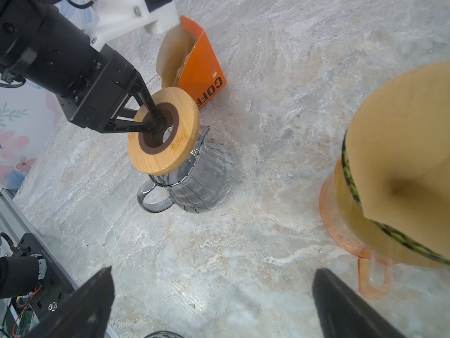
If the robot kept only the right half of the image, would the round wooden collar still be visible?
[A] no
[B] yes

A

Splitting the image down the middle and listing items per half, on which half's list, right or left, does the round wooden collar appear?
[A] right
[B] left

B

